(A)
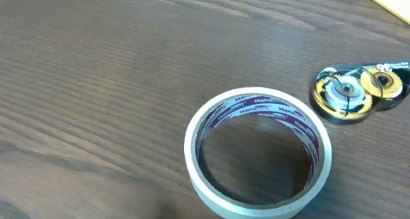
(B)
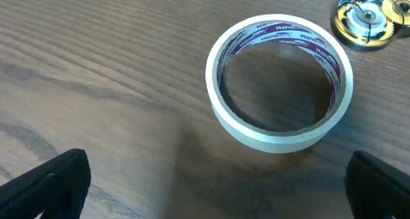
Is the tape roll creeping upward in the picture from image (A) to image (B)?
yes
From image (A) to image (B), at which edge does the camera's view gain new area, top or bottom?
bottom
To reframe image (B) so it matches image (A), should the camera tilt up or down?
up
